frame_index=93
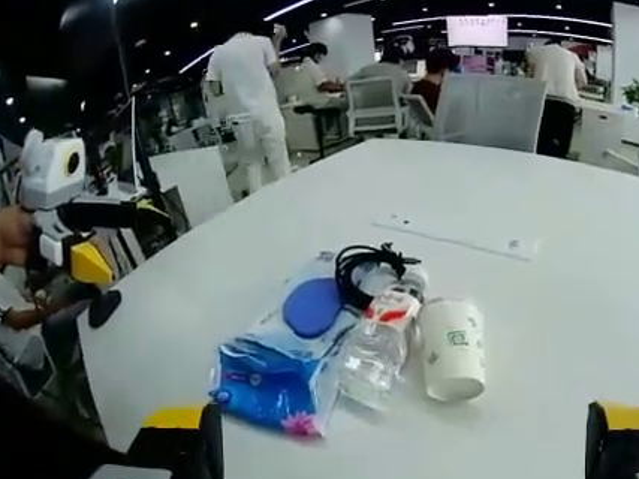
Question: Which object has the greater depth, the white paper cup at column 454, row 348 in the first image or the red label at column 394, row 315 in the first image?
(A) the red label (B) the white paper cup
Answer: (A) the red label

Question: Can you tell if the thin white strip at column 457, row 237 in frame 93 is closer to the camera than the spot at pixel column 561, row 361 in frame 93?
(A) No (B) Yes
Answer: (A) No

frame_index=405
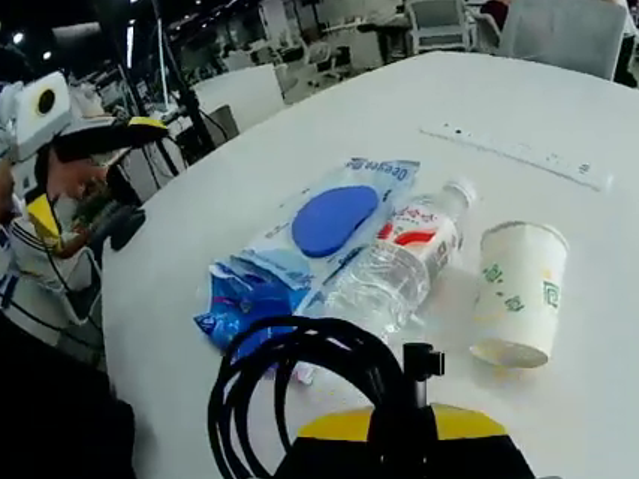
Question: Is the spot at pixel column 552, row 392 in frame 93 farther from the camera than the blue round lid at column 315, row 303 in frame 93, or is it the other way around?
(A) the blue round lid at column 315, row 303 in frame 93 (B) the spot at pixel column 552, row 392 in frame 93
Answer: (A) the blue round lid at column 315, row 303 in frame 93

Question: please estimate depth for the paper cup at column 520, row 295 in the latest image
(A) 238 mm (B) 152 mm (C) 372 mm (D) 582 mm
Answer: (B) 152 mm

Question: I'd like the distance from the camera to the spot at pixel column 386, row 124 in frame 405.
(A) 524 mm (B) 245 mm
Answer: (A) 524 mm

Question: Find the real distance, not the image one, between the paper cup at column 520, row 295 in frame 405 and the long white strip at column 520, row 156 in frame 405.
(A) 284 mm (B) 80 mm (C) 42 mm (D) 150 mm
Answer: (A) 284 mm

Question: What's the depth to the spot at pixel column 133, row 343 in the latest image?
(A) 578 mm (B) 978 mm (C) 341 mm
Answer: (C) 341 mm

